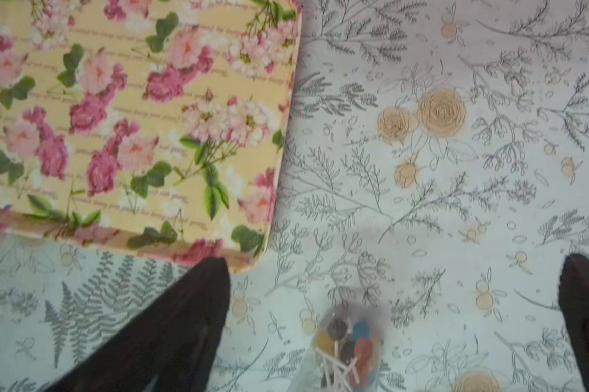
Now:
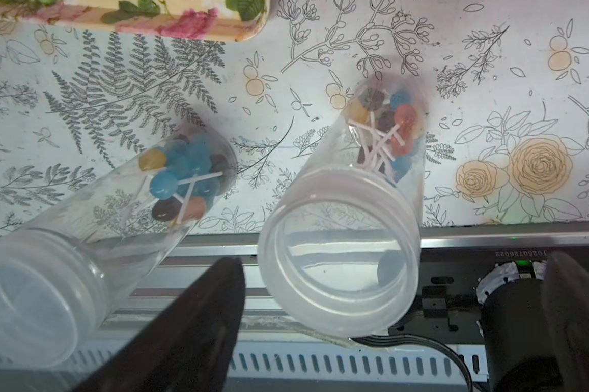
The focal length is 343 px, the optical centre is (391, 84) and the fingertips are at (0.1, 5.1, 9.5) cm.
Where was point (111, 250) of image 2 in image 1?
out of view
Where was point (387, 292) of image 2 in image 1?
out of view
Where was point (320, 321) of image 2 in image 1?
out of view
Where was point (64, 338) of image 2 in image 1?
out of view
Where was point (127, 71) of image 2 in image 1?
[131, 287]
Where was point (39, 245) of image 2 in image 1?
out of view
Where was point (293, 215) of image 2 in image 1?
out of view
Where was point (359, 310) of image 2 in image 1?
out of view
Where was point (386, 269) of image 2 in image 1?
out of view
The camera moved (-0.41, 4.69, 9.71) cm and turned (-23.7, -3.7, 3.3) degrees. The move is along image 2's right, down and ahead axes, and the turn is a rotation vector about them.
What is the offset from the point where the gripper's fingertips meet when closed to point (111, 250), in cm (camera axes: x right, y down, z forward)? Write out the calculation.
Match in image 1: out of view, so can't triangulate
Depth ≈ 16.0 cm
Right of the camera ≈ -13.1 cm
Down from the camera ≈ 7.3 cm
Offset = (right, down, depth) - fingertips = (-13.1, 7.3, 16.0) - (0.1, 5.1, 9.5) = (-13.2, 2.2, 6.5) cm
Would closing now pinch that exact spot? no
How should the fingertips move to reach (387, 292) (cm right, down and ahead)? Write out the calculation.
Match in image 1: out of view, so can't triangulate
Depth ≈ 12.5 cm
Right of the camera ≈ -0.1 cm
Down from the camera ≈ 7.1 cm
Offset = (right, down, depth) - fingertips = (-0.1, 7.1, 12.5) - (0.1, 5.1, 9.5) = (-0.2, 2.0, 3.0) cm
Would closing now pinch that exact spot? no
